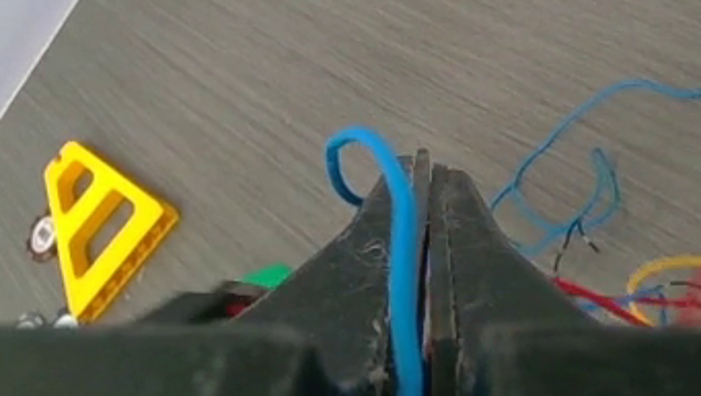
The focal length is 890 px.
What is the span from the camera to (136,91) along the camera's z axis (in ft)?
2.229

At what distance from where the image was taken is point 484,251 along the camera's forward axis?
102 millimetres

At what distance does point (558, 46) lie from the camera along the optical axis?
1.576ft

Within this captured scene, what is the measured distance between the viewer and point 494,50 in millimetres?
505

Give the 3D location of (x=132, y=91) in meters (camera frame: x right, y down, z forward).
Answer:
(-0.162, -0.082, 0.684)

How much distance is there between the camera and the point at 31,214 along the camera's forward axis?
71.1 cm

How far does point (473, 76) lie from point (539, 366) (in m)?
0.483

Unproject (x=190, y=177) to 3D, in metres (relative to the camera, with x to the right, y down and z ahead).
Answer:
(-0.106, -0.016, 0.621)

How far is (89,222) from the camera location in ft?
2.128

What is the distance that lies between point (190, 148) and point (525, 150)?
0.255m

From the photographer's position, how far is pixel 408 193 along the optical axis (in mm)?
125

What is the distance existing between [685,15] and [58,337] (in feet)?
1.494

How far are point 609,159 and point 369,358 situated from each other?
15.65 inches

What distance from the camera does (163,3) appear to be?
0.692 meters

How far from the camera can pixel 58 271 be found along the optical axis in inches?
26.44

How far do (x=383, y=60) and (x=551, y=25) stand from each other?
113 millimetres

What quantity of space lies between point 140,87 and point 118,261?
0.139m

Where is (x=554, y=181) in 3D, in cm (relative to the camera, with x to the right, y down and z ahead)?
(10.8, -0.9, 46.2)
